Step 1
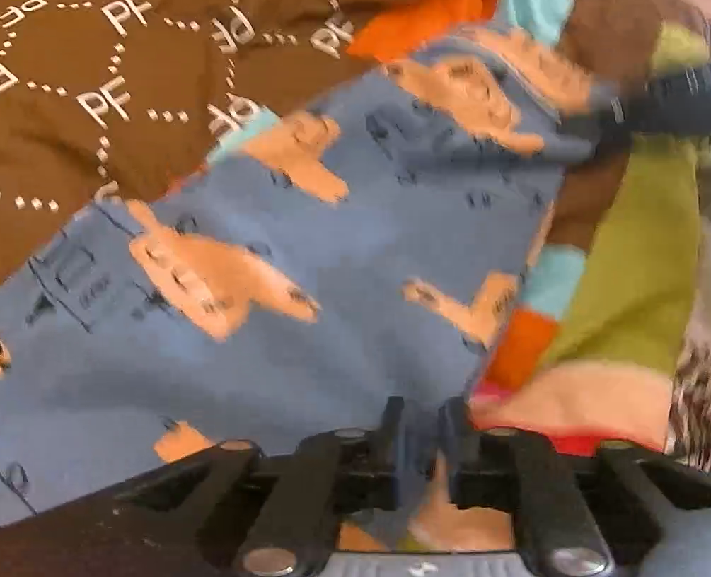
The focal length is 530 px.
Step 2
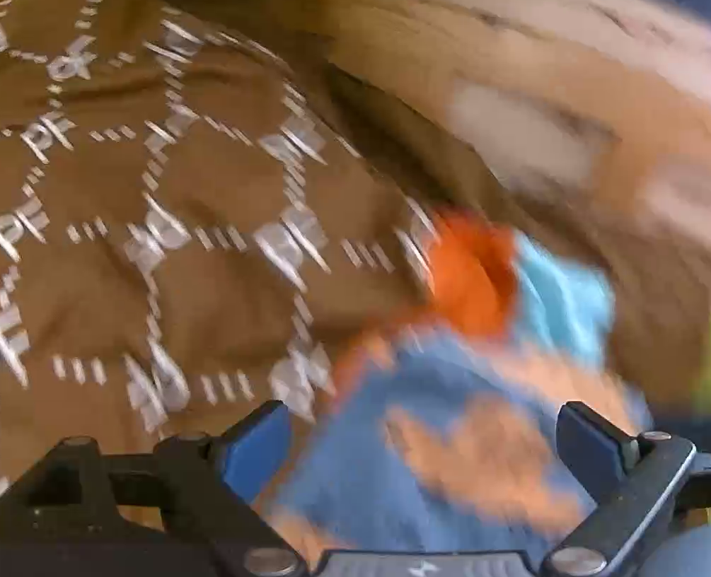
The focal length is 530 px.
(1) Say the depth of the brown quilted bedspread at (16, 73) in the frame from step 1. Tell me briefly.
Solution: Maybe 22.9 centimetres.
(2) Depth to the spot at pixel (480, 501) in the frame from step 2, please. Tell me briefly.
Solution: Somewhere near 19.9 centimetres.
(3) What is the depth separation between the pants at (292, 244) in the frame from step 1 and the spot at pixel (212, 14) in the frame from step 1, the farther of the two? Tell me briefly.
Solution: About 7.2 centimetres further away.
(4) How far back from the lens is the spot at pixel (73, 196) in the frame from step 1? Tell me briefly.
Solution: 23.1 centimetres or so.
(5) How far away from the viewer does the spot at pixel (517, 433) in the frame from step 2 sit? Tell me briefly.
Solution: I'd say 21.6 centimetres.
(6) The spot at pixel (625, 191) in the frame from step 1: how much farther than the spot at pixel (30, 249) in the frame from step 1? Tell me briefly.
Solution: 5.2 centimetres farther.
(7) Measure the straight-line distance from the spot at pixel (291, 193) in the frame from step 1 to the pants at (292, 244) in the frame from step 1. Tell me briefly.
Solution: 3.1 centimetres
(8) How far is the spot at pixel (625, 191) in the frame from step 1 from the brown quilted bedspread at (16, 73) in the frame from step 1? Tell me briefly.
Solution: About 34.8 centimetres, straight-line.
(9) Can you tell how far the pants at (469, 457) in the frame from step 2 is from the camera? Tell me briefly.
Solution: It's about 20.9 centimetres away.
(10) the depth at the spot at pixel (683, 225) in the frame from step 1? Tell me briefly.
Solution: Estimated at 25.2 centimetres.
